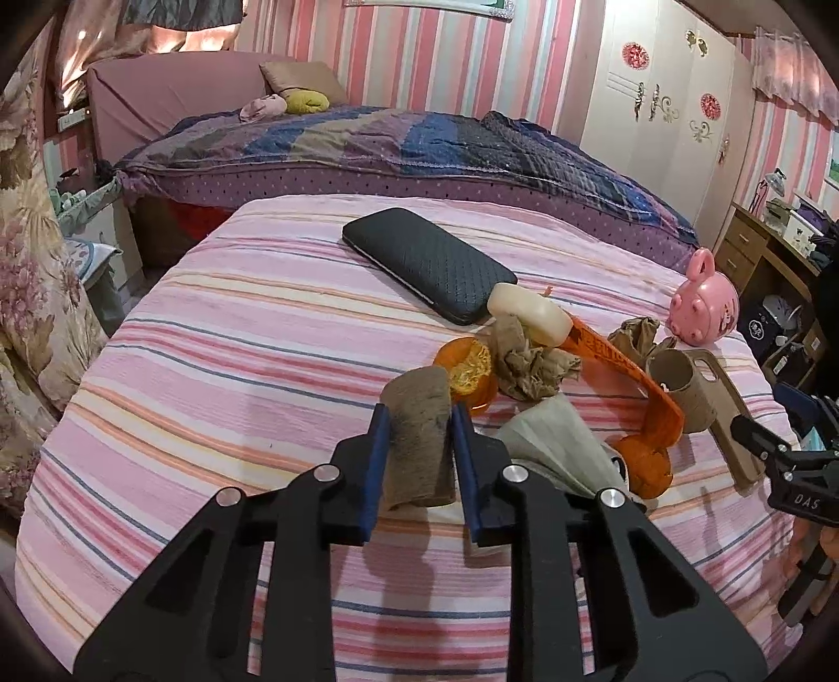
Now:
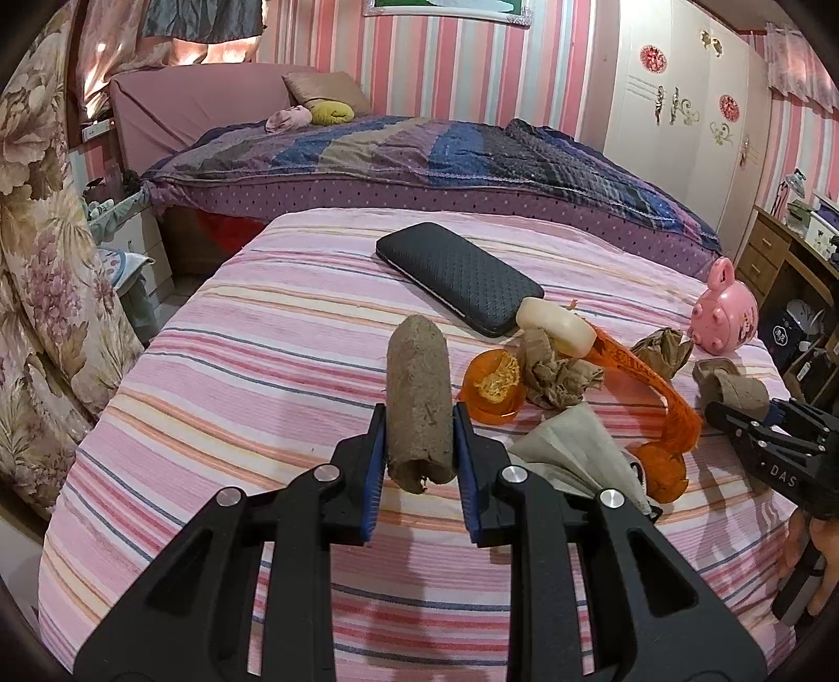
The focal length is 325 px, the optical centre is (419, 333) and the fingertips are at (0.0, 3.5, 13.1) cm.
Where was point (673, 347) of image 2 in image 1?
[648, 337]
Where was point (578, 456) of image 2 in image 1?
[555, 451]
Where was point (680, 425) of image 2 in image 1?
[661, 418]
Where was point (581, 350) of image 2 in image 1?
[556, 339]
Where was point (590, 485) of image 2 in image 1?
[569, 482]
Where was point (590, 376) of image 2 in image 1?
[567, 366]
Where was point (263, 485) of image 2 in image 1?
[221, 485]
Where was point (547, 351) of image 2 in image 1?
[519, 340]
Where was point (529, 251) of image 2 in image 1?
[501, 238]
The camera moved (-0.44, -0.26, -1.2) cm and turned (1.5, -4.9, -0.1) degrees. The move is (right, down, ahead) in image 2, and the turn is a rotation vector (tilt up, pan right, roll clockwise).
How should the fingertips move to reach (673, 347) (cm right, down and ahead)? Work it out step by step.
Match in image 1: (648, 337)
Lens distortion: too large to triangulate
Estimated depth ≈ 19.2 cm
Right of the camera ≈ 19.4 cm
Down from the camera ≈ 1.1 cm
From the fingertips = (right, down, depth) - fingertips = (19.4, 1.1, 19.2) - (0.0, 3.5, 13.1) = (19.4, -2.4, 6.1) cm
Would the fingertips close on that exact spot? no
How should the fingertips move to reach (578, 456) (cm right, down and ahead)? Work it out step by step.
Match in image 1: (555, 451)
Lens distortion: too large to triangulate
Estimated depth ≈ 14.4 cm
Right of the camera ≈ 8.2 cm
Down from the camera ≈ 6.3 cm
From the fingertips = (right, down, depth) - fingertips = (8.2, 6.3, 14.4) - (0.0, 3.5, 13.1) = (8.2, 2.8, 1.3) cm
Would the fingertips close on that exact spot? no
